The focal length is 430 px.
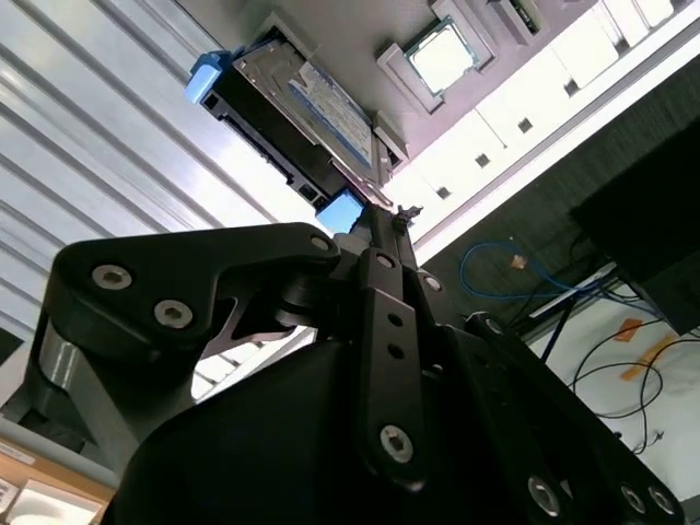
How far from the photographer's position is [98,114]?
330 millimetres

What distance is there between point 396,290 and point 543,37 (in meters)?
0.267

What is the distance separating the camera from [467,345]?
96 millimetres

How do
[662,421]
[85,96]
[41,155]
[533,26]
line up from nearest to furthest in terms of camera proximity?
[533,26]
[85,96]
[41,155]
[662,421]

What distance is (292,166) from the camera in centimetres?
18.8

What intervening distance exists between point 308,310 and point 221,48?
266 millimetres

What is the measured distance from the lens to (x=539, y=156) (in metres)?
0.340

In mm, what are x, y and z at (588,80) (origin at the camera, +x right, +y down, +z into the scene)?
(174, -130, 311)

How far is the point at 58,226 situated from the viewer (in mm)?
380

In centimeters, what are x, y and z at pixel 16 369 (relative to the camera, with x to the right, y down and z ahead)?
(-35.8, 11.8, 46.2)

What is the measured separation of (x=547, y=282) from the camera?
4.544 ft

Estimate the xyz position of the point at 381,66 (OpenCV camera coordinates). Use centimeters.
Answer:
(2.2, -13.2, 29.3)

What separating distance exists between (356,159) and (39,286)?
36.8 centimetres

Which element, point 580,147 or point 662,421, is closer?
point 580,147

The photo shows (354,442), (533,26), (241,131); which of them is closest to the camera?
(354,442)

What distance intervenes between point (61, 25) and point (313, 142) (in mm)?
248

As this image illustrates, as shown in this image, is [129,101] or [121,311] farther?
[129,101]

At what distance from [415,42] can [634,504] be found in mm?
291

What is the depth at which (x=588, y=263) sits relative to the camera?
1.337 metres

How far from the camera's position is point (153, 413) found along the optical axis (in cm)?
6.9

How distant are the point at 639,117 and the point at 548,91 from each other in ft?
3.394

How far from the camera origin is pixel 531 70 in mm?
309

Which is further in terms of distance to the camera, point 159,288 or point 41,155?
point 41,155
